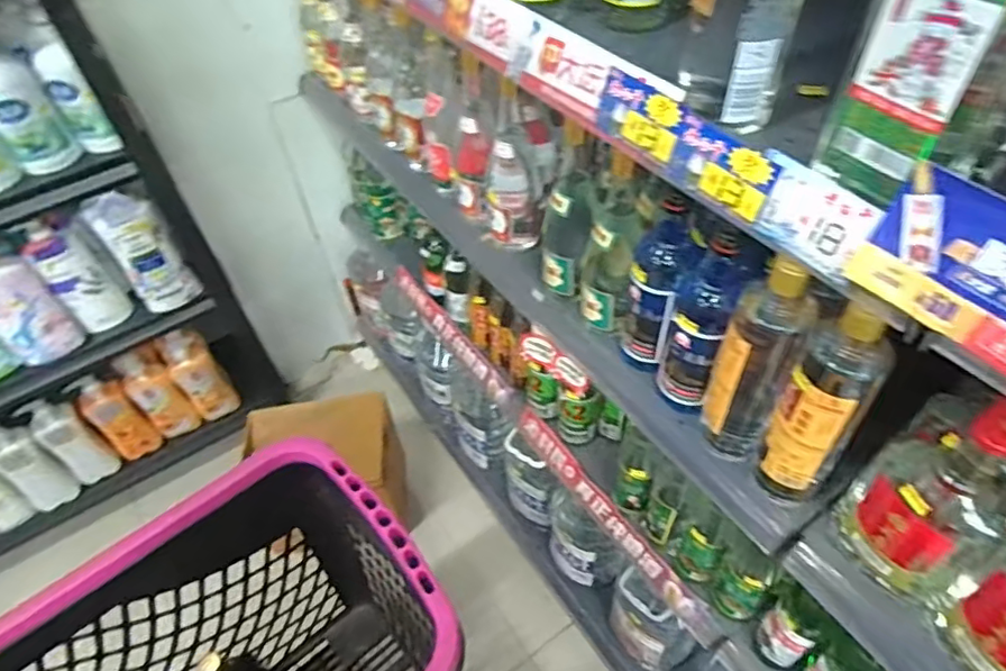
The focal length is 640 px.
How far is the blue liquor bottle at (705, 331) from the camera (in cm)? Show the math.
Edges: (732, 231), (670, 403)
Real size ~ 18.1 cm
Size in pixels = sqrt((732 - 670)**2 + (403 - 231)**2) = 183 px
Depth = focal length * real size / size in pixels = 640 * 18.1 / 183 = 63.3 cm
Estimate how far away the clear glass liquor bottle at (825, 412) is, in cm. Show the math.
Edges: (877, 315), (768, 493)
Real size ~ 18.3 cm
Size in pixels = sqrt((877 - 768)**2 + (493 - 315)**2) = 209 px
Depth = focal length * real size / size in pixels = 640 * 18.3 / 209 = 56.0 cm
